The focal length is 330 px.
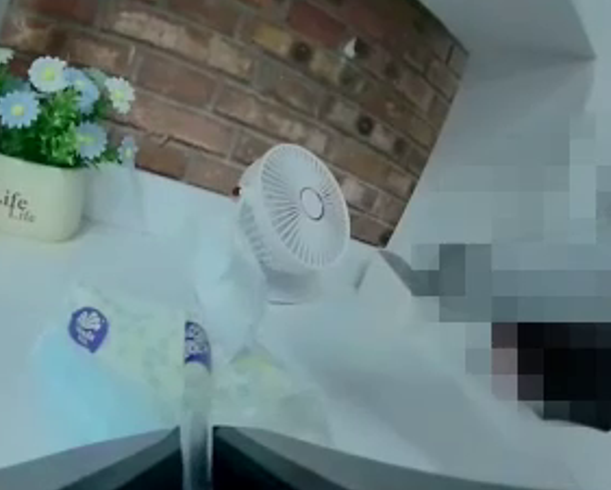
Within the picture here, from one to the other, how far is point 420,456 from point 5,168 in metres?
0.462

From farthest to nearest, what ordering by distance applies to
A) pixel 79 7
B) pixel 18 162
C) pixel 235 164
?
pixel 235 164 > pixel 79 7 > pixel 18 162

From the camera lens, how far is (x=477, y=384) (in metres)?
0.480

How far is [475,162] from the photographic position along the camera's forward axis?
566 millimetres

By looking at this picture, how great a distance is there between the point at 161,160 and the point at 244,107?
153 mm

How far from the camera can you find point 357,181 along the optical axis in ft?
2.160

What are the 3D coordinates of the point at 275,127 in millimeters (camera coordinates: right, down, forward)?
(-45, -194, 530)

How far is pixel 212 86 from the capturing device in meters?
0.453

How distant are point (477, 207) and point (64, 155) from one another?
1.928 feet

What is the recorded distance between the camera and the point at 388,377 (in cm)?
36.7

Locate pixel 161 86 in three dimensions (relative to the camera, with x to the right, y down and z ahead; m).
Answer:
(-0.193, -0.233, 0.416)

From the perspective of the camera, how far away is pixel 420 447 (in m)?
0.278

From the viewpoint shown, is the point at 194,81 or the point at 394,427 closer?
the point at 394,427

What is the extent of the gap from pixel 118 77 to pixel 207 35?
14.2 cm

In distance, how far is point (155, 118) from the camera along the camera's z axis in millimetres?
428

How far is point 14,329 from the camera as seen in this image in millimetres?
155

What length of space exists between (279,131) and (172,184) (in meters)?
0.213

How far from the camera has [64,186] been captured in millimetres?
256

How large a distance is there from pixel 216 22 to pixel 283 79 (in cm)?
13.6

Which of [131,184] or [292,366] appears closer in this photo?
[292,366]

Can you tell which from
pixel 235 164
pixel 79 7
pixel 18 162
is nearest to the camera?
pixel 18 162

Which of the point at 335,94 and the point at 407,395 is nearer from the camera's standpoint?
the point at 407,395

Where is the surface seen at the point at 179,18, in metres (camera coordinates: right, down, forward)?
(-0.159, -0.325, 0.393)
